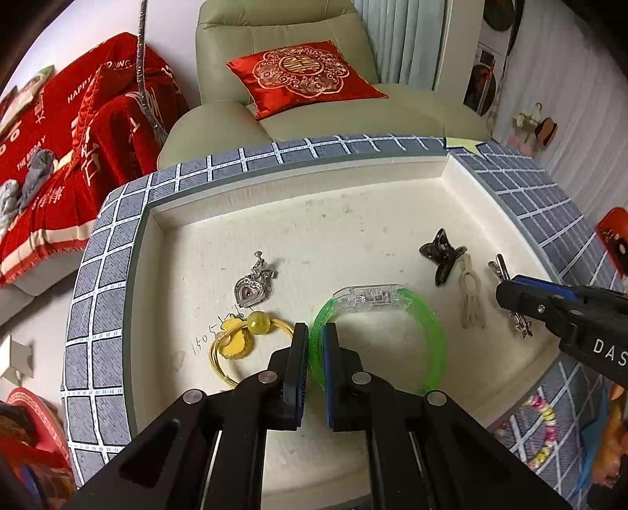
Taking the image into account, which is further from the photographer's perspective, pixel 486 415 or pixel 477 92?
pixel 477 92

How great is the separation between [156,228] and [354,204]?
0.165m

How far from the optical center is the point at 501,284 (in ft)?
0.412

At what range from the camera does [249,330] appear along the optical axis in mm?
129

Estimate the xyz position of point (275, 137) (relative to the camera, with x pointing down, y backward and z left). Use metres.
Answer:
(-0.285, -0.469, 0.090)

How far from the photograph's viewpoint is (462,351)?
0.416ft

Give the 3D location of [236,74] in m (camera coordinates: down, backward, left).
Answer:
(-0.675, -0.606, 0.278)

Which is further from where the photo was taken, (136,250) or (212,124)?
(212,124)

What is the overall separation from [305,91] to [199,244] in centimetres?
62.5

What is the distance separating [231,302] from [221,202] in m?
0.085

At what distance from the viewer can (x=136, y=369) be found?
0.315 ft

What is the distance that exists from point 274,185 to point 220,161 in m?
0.110

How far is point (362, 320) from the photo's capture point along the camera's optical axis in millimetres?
139

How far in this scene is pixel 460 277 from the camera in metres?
0.155

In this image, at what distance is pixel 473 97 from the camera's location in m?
1.026

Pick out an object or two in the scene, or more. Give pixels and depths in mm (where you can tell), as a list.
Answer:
- yellow hair tie [236,341]
- beaded bracelet [543,431]
- silver heart pendant [249,290]: 142 mm
- green translucent bangle [436,325]
- red cushion [302,76]: 556 mm
- cream tray [298,180]: 187 mm

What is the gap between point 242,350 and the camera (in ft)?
0.398

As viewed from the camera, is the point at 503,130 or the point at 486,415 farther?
the point at 503,130
